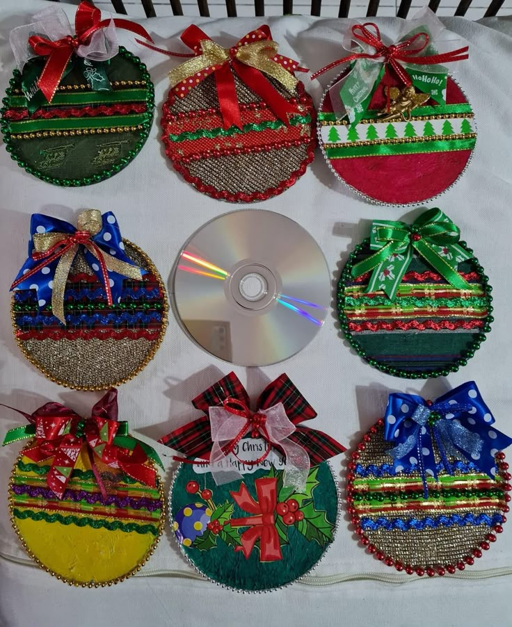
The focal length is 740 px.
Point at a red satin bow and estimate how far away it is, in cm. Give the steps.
Pixel: (396, 52)
Edges: (315, 71), (468, 55)
Span in pixels = √((468 - 315)² + (71 - 55)²) = 154 px
Physical span ≈ 12.0 cm
Distance from the camera = focal length × physical span / span in pixels = 740 × 12.0 / 154 = 57.7 cm
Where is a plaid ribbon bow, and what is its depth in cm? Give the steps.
Pixel: (268, 398)
Edges: (160, 438), (345, 448)
Span in pixels = √((345 - 160)² + (448 - 438)²) = 185 px
Physical span ≈ 14.3 cm
Distance from the camera = focal length × physical span / span in pixels = 740 × 14.3 / 185 = 57.2 cm
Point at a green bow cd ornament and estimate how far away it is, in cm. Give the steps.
Pixel: (415, 297)
Edges: (407, 224), (424, 378)
Span in pixels = √((424 - 407)² + (378 - 224)²) = 155 px
Physical span ≈ 12.3 cm
Distance from the camera = focal length × physical span / span in pixels = 740 × 12.3 / 155 = 58.7 cm
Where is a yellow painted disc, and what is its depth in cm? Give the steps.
Pixel: (85, 522)
Edges: (9, 500), (158, 540)
Span in pixels = √((158 - 9)² + (540 - 500)²) = 154 px
Physical span ≈ 11.9 cm
Distance from the camera = focal length × physical span / span in pixels = 740 × 11.9 / 154 = 57.2 cm
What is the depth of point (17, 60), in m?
0.575
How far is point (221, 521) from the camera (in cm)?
56.9
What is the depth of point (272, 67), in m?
0.579
